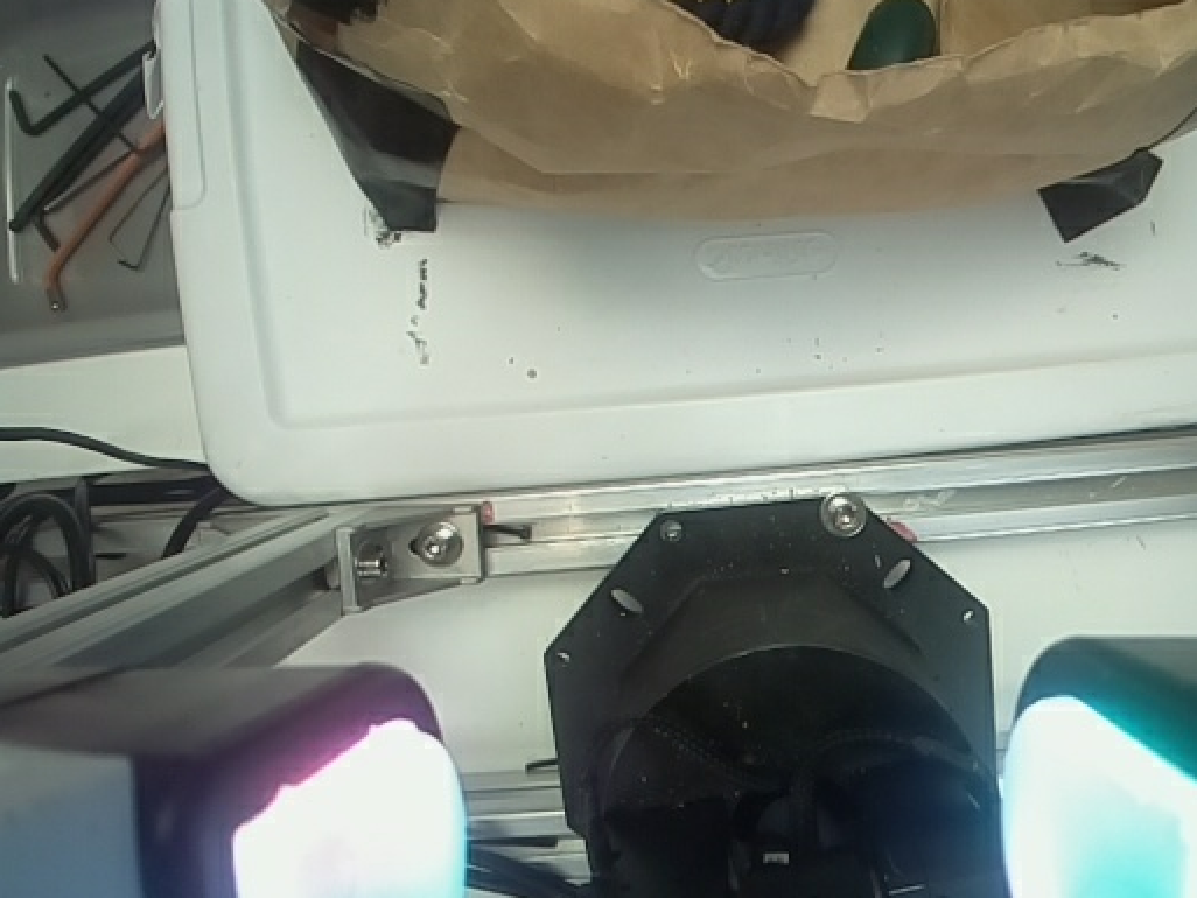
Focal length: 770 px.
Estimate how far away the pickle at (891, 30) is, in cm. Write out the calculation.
Physical size ≈ 3.0 cm
Edges: (858, 38), (935, 20)
Size in pixels = √((935 - 858)² + (38 - 20)²) = 79 px
Depth = focal length × physical size / size in pixels = 770 × 3.0 / 79 = 29.2 cm
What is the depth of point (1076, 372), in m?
0.29
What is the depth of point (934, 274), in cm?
29.1
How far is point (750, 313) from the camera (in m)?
0.29
